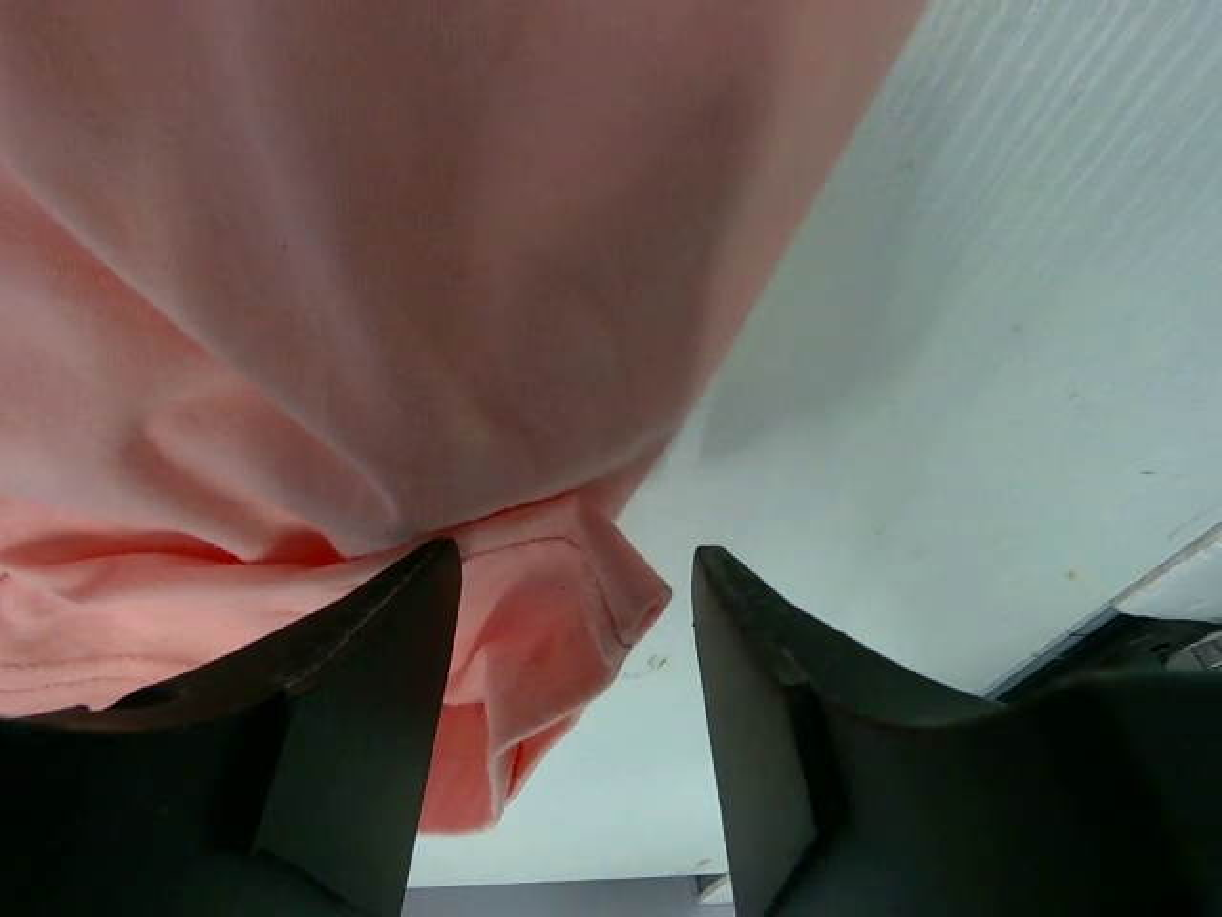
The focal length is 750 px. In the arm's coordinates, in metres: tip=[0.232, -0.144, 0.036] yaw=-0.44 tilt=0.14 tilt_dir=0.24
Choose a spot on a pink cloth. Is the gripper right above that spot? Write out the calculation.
Pink cloth: at (367, 277)
Spot straight below the gripper: (575, 552)
Error right in the picture ≈ -0.028 m
Error up in the picture ≈ 0.061 m
Picture right, in the arm's axes = (cos(yaw), sin(yaw)) = (cos(-0.44), sin(-0.44)) = (0.905, -0.426)
Picture up, in the arm's axes = (-sin(yaw), cos(yaw)) = (0.426, 0.905)
Move = error right * picture right + error up * picture up = -0.028 * (0.905, -0.426) + 0.061 * (0.426, 0.905) = (0.001, 0.067) m
Target = tip + move = (0.232, -0.144) + (0.001, 0.067) = (0.233, -0.077) m
Distance to move = sqrt(0.001^2 + 0.067^2) = 0.067 m
Lined up (within 0.02 m)? 0.067 >= 0.02, so no
